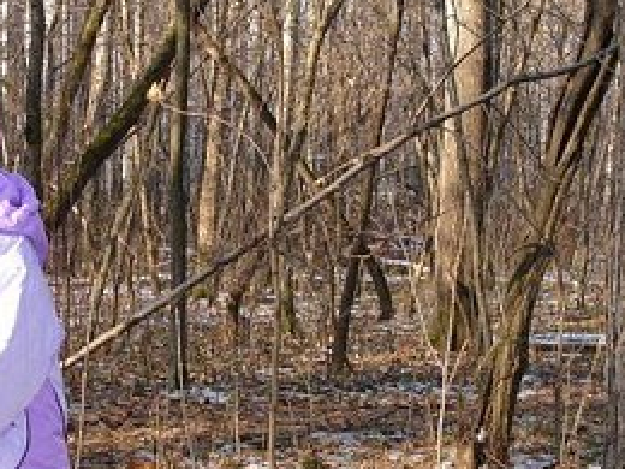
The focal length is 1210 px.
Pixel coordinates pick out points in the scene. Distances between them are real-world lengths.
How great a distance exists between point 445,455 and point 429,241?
253 cm

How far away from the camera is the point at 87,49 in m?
7.57

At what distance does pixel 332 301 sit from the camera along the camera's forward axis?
9.59 metres

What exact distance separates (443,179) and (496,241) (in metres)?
2.97

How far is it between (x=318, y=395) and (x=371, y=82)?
11.0ft

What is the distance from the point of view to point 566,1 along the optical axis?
25.5 meters

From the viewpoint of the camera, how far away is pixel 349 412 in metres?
8.34

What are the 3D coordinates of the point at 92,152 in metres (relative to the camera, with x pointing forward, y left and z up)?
(7.28, 1.34, 0.50)

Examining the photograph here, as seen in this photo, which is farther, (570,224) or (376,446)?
(570,224)

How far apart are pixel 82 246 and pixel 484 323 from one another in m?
7.65

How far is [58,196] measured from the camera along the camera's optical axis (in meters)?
7.07

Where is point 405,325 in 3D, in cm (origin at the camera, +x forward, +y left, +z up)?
(1390, -104, -104)

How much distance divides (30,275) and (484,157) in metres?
4.48

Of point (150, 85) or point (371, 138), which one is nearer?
point (150, 85)

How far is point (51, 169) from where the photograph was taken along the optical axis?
315 inches

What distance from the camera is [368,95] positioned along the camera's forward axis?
35.4 feet

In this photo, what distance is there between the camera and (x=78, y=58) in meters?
7.48

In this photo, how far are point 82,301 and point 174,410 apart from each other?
11.6 ft

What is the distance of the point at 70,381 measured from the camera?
9.82 metres

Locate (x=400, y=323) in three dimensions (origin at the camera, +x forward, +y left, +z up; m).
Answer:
(14.24, -1.01, -1.04)
